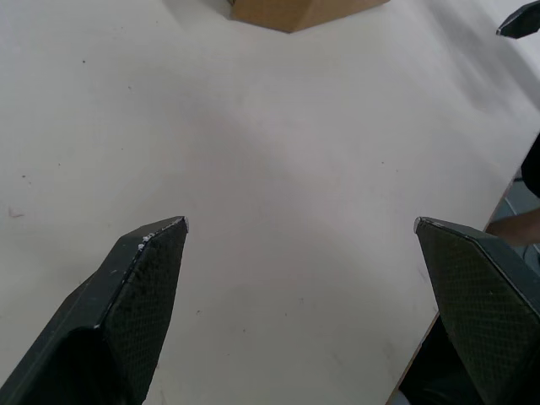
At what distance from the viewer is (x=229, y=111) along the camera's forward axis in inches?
6.62

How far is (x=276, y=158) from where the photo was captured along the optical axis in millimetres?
175

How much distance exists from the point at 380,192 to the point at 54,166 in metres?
0.167

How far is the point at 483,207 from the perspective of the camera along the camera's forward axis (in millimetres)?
253

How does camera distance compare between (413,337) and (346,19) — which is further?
(346,19)

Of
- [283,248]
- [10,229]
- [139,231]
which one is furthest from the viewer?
[283,248]

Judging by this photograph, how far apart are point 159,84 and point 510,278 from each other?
14.8 centimetres

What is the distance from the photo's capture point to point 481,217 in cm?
24.7

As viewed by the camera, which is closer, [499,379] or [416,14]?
[499,379]

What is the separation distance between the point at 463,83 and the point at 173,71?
27.8cm

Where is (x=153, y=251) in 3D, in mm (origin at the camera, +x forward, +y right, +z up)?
(74, -26, -12)

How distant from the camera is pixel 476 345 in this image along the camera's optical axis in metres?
0.070

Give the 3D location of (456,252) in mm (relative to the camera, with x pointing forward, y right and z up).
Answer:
(80, 45, -13)

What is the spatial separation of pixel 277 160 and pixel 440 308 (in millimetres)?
109

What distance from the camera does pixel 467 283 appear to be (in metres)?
0.074

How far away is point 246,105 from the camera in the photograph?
0.175m

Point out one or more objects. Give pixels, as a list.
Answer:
- box (296, 9)

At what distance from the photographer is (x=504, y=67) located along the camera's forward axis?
1.170 feet
